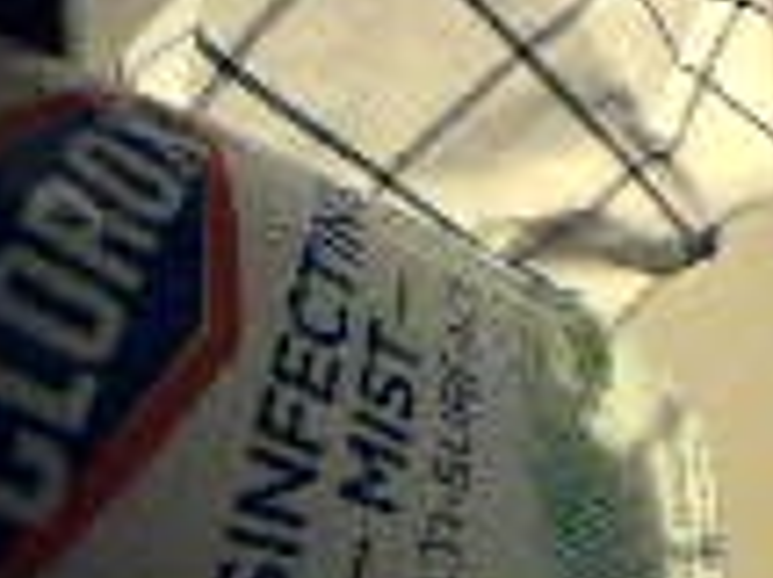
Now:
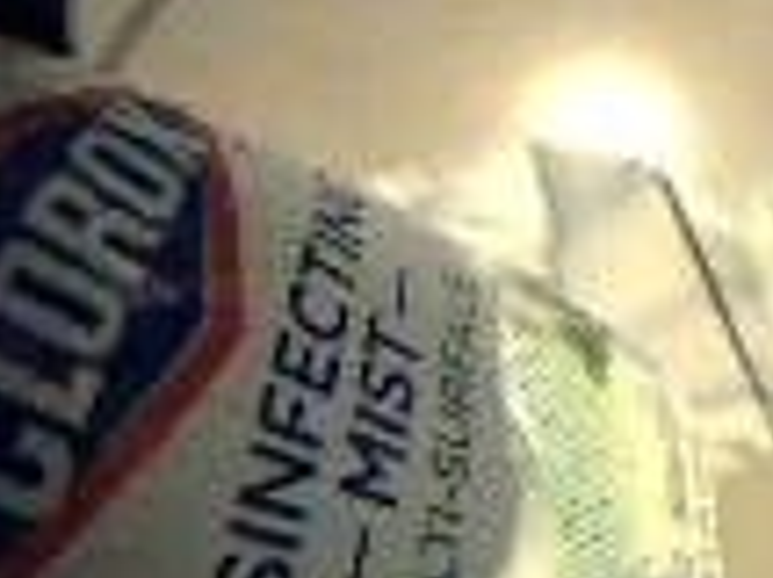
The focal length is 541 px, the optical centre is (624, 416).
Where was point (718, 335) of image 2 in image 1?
out of view
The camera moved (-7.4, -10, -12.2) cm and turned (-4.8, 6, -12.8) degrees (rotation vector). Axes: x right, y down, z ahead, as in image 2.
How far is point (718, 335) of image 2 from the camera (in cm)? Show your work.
In image 1: out of view, so can't triangulate
Depth by eye ≈ 21.7 cm
